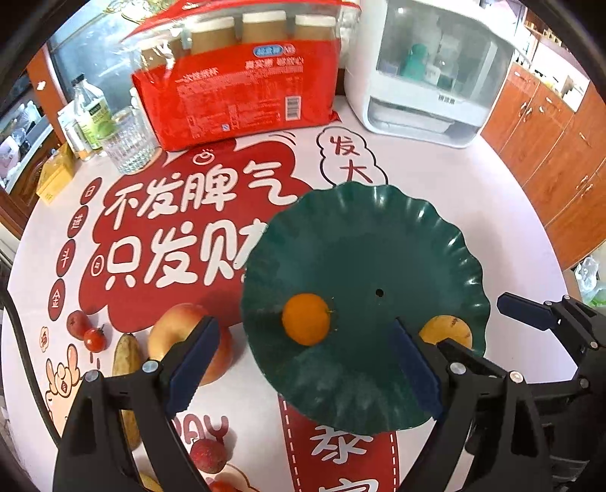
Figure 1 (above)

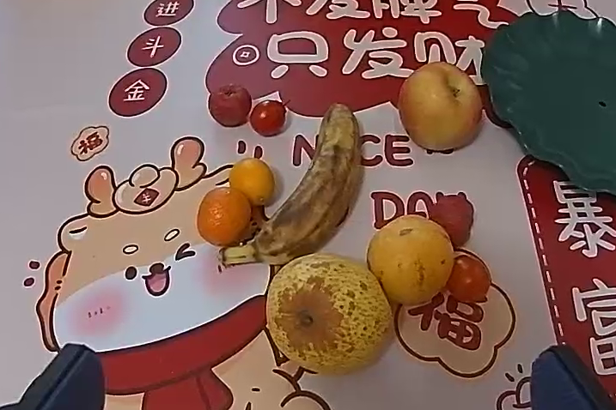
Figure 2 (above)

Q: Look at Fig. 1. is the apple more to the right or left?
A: left
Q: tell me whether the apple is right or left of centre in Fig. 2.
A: right
